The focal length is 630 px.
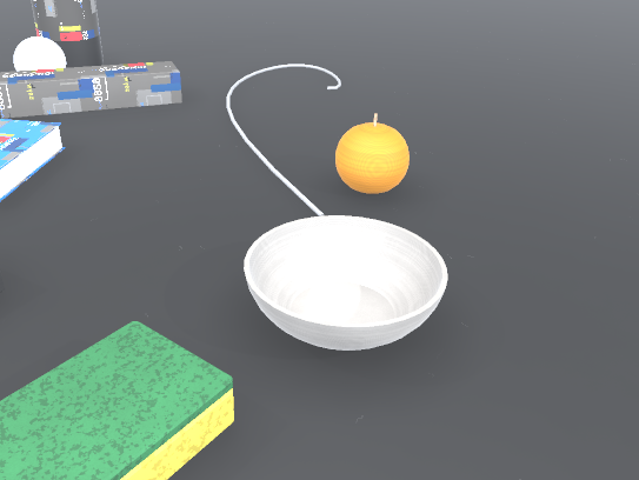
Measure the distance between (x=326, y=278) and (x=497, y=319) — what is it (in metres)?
0.109

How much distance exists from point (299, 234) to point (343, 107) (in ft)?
1.146

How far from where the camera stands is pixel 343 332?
31.5cm

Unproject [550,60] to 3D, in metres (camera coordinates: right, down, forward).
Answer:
(0.349, -0.272, 0.944)

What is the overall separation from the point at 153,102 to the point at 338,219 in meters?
0.376

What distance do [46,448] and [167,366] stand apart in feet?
0.205

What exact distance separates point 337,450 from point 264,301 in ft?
0.272

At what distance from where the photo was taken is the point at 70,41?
0.778m

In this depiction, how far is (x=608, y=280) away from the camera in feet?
1.401

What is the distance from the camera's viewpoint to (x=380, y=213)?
0.499 meters

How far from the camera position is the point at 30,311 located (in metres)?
0.375

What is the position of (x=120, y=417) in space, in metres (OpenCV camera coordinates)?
(-0.085, 0.075, 0.270)

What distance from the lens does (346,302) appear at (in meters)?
0.387

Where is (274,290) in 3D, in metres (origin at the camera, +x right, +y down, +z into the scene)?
(-0.027, 0.030, 0.382)

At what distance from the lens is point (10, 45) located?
90.4 cm

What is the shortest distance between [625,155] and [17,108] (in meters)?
0.620

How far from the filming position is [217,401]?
0.948 feet

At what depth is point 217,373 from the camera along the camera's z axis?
29.5cm
